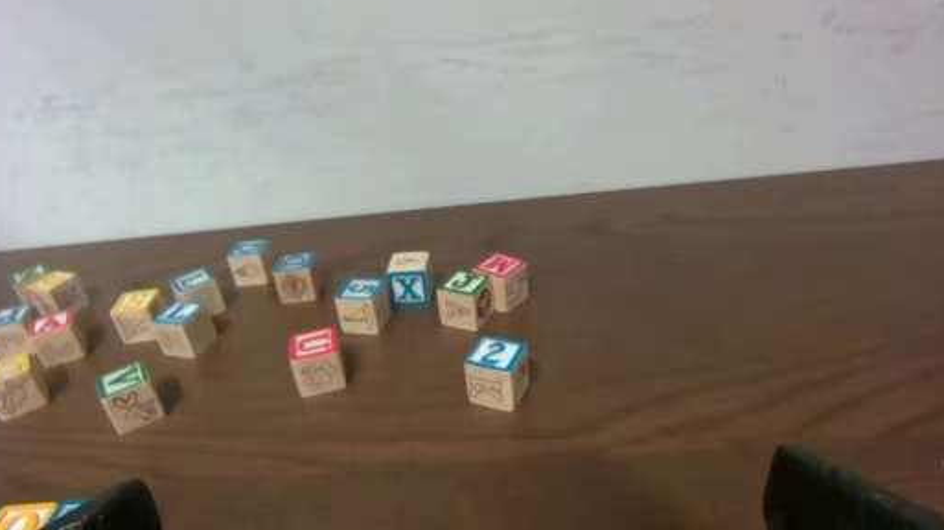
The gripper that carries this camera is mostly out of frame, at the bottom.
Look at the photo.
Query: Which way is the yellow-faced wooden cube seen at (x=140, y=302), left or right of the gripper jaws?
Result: left
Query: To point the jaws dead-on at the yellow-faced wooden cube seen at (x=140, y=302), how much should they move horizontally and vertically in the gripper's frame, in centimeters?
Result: 23.6 cm left, 12.2 cm down
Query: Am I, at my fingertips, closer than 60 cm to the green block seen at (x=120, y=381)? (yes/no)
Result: yes
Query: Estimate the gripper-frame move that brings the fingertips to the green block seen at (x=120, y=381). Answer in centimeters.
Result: 20.4 cm left, 13.0 cm down, 24.4 cm forward
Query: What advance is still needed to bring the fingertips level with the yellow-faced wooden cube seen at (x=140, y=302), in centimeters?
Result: approx. 34.2 cm
